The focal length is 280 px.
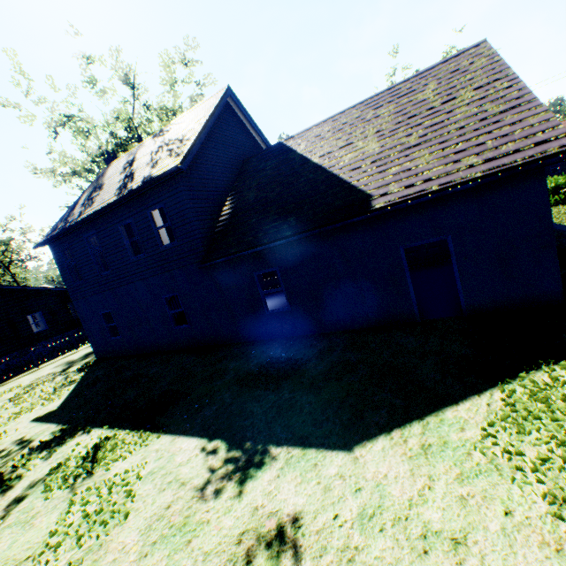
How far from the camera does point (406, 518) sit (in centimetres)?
321

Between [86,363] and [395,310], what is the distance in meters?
16.2

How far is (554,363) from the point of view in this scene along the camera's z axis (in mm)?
4922

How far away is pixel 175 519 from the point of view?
4.12 meters

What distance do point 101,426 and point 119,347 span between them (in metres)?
8.14

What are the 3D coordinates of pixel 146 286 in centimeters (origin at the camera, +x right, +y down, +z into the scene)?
(-619, 18, 1281)

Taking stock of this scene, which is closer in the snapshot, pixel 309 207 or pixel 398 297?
pixel 398 297

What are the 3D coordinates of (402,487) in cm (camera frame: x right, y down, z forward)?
(151, 259, 357)

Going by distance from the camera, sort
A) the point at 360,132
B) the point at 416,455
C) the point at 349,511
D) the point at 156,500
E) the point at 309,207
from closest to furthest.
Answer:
the point at 349,511
the point at 416,455
the point at 156,500
the point at 309,207
the point at 360,132

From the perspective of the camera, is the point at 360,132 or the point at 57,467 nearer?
the point at 57,467

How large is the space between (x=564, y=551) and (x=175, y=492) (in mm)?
4886

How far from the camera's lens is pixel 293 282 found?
9.59 m

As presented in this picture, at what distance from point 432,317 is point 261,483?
6.36 m

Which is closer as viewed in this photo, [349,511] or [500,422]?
[349,511]

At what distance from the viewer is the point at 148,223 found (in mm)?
11711

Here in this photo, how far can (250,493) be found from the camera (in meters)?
4.16

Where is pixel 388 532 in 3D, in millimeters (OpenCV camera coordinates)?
(1168, 2762, 3129)

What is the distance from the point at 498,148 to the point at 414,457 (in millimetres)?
7071

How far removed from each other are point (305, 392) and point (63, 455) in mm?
6111

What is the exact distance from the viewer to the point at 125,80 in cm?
2330

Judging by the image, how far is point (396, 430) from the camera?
178 inches

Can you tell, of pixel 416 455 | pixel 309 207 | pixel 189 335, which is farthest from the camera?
pixel 189 335

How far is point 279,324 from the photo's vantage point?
10266mm
